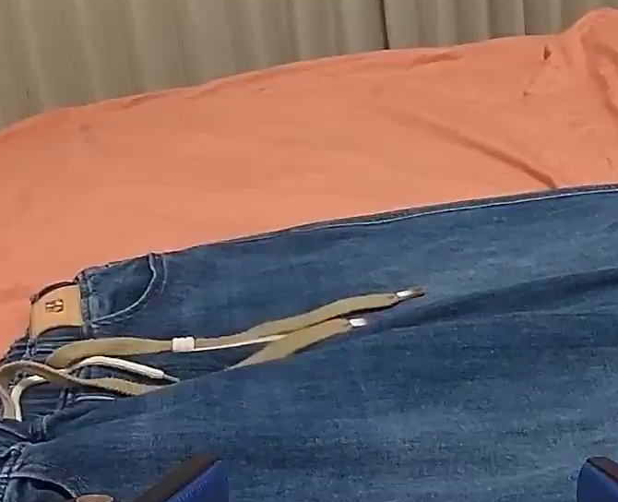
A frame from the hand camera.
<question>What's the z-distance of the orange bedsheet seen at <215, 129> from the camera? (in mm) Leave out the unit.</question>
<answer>954</answer>
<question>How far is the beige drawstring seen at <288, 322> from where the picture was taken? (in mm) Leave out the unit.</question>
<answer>519</answer>
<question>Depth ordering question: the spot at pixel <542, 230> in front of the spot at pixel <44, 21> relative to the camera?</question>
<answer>yes</answer>
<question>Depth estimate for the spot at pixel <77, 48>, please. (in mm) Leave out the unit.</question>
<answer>1569</answer>
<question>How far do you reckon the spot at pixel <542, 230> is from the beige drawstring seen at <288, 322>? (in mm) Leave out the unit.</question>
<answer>255</answer>
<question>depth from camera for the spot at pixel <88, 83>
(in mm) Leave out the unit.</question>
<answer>1605</answer>
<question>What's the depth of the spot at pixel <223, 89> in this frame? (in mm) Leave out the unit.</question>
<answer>1123</answer>
